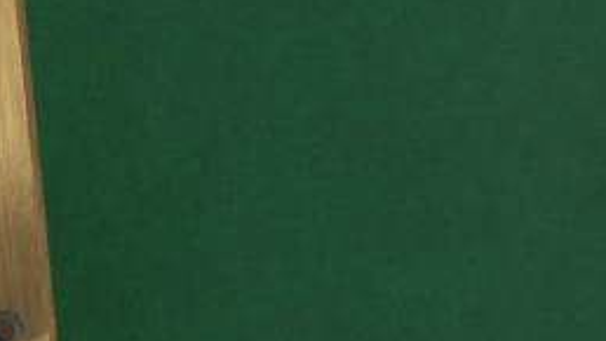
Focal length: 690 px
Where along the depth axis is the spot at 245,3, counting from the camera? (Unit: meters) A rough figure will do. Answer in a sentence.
From where the picture was taken, the spot at 245,3 is about 1.06 m away.
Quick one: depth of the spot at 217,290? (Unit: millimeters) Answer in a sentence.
The depth of the spot at 217,290 is 1036 mm.
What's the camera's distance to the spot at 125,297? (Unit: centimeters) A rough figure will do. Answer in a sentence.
The spot at 125,297 appears at a camera distance of 100 cm.
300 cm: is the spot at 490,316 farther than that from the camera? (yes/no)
No.
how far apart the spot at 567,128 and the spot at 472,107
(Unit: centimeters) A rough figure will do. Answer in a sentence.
A straight line from the spot at 567,128 to the spot at 472,107 would be 15 cm long.
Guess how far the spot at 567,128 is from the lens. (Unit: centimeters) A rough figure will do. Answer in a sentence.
Measured from the camera, the spot at 567,128 is 118 cm away.
